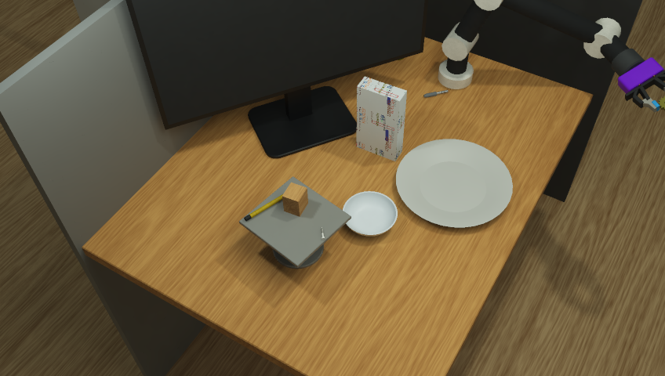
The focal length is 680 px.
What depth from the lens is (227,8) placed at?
125.6 centimetres

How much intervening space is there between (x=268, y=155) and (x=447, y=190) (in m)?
0.394

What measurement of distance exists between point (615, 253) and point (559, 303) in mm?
272

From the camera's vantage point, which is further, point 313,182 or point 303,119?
point 303,119

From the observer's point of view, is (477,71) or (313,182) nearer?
(313,182)

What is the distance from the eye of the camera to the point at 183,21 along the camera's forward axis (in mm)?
1239

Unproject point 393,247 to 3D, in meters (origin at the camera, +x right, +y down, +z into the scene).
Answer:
(0.119, 0.118, 1.334)

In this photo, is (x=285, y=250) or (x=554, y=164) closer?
(x=285, y=250)

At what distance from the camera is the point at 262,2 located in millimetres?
1278

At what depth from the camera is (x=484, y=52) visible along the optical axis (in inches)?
78.53

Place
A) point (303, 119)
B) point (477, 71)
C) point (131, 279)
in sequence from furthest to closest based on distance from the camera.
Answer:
point (477, 71) → point (303, 119) → point (131, 279)

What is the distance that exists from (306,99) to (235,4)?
32.4 centimetres

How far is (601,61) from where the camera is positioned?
1811 mm

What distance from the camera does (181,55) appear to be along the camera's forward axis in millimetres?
1291

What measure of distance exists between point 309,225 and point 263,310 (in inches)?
7.04

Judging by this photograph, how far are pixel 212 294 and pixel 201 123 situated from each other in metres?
0.452

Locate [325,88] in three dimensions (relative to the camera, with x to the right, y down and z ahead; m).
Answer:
(-0.018, -0.236, 1.617)

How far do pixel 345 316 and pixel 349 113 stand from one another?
0.518 metres

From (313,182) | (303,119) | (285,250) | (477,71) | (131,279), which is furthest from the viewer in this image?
(477,71)

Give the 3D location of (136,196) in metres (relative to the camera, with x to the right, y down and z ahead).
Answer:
(-0.414, 0.017, 1.434)

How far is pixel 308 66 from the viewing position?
1441mm

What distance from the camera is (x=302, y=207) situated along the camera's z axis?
1265 mm

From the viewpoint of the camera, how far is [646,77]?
1415 mm
